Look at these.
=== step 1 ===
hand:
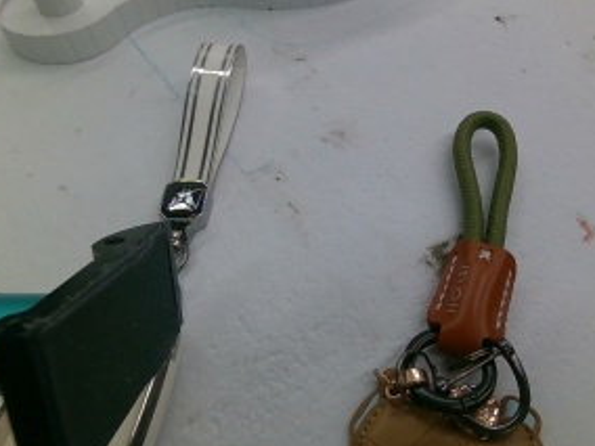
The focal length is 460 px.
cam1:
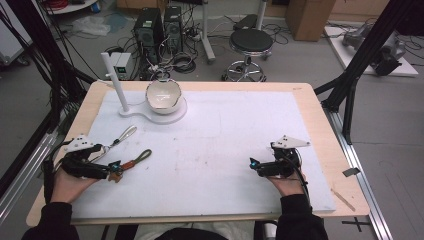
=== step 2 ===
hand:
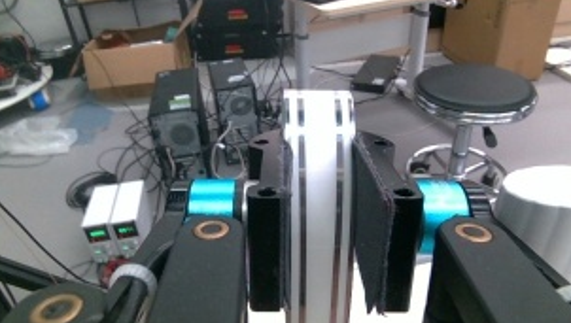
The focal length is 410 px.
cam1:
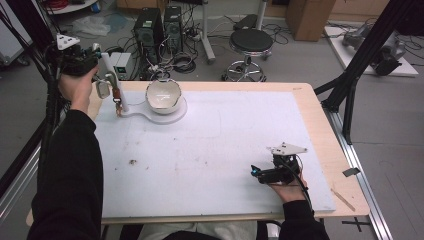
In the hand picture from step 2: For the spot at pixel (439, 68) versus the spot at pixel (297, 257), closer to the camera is the spot at pixel (297, 257).
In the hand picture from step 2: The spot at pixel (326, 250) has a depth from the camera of 92 mm.
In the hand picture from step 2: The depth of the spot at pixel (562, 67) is 2239 mm.
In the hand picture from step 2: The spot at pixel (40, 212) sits 1550 mm from the camera.
